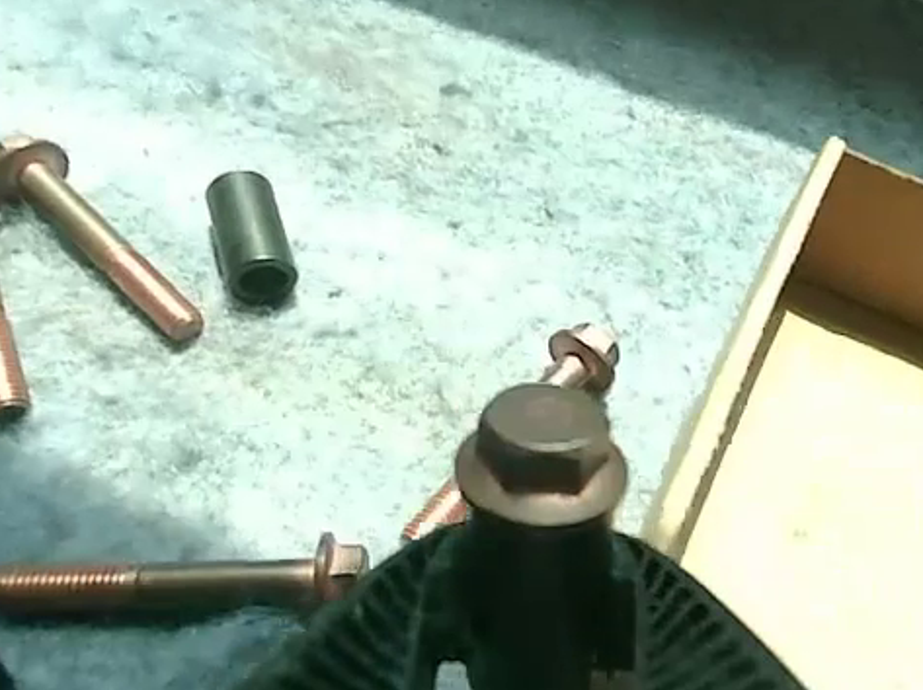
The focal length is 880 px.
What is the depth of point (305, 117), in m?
0.28
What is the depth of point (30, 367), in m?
0.22
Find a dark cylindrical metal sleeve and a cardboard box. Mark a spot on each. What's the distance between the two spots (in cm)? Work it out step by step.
Dark cylindrical metal sleeve: pixel (250, 236), depth ≈ 23.2 cm
Cardboard box: pixel (922, 480), depth ≈ 24.5 cm
Difference across the image ≈ 19.3 cm
Depth difference = 24.5 - 23.2 = 1.3 cm
Distance = √(difference across the image² + depth difference²) = √(19.3² + 1.3²) = 19.3 cm
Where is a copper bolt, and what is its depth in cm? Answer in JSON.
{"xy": [28, 166], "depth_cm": 23.5}
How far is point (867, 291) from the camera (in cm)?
27.4
